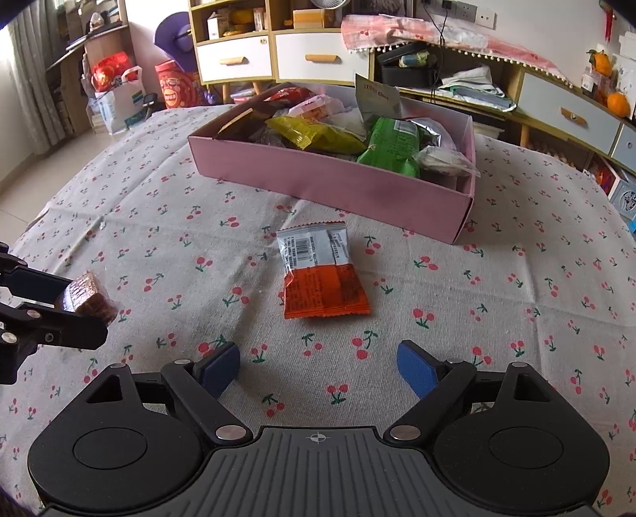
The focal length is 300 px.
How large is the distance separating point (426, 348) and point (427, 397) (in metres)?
0.094

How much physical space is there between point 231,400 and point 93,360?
10.4 centimetres

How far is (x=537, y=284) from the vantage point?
181mm

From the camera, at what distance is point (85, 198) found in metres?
0.282

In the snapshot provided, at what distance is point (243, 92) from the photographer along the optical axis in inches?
44.09

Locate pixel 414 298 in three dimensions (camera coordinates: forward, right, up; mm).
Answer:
(179, 59, -15)

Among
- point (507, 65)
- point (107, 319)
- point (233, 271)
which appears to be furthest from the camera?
point (507, 65)

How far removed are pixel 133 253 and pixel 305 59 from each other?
1052 mm

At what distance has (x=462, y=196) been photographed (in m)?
0.177

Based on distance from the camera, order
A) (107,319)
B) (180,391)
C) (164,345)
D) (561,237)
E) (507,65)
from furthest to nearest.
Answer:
(507,65), (561,237), (164,345), (107,319), (180,391)

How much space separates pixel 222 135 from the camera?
0.228 meters

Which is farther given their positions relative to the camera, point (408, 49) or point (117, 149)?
point (408, 49)

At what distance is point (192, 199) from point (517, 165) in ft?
1.241

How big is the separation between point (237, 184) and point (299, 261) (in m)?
0.120

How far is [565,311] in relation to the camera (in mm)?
164

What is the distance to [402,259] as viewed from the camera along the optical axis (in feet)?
0.656

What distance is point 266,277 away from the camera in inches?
7.48

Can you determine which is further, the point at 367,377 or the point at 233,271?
the point at 233,271

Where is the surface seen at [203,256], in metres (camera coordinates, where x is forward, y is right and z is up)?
(0.203, -0.083, 0.013)

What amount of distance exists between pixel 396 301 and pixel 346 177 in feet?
0.313

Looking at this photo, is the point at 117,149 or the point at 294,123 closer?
the point at 294,123

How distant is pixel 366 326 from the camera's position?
0.168 m

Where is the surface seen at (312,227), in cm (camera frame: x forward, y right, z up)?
(20.7, -0.5, 3.3)
